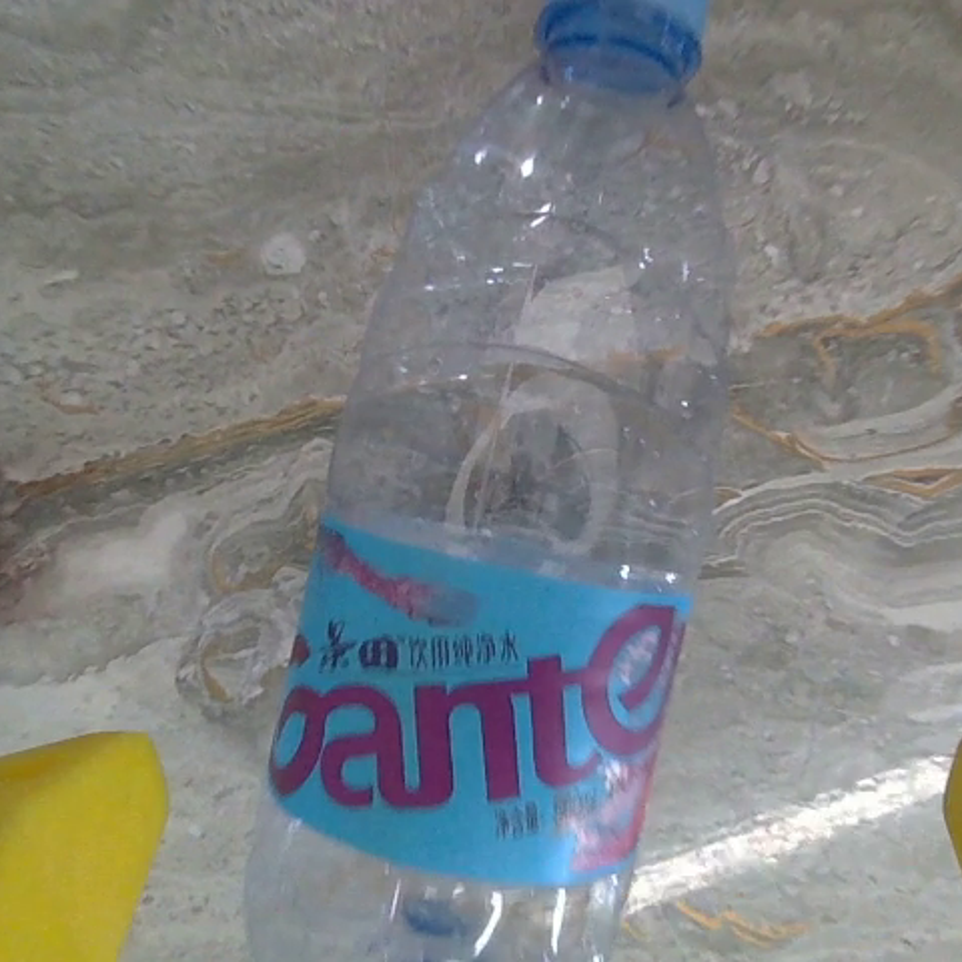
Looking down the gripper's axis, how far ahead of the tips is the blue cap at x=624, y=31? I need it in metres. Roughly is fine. Approximately 0.09 metres.
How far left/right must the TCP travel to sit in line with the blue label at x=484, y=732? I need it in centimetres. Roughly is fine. That's 1 centimetre left.
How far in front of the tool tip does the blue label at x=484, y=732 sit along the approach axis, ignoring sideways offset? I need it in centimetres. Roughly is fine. The blue label at x=484, y=732 is 2 centimetres ahead.
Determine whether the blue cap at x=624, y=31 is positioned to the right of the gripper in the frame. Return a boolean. True
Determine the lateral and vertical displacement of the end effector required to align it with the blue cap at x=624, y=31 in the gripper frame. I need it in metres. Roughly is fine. Shift 0.01 metres right and 0.08 metres up.
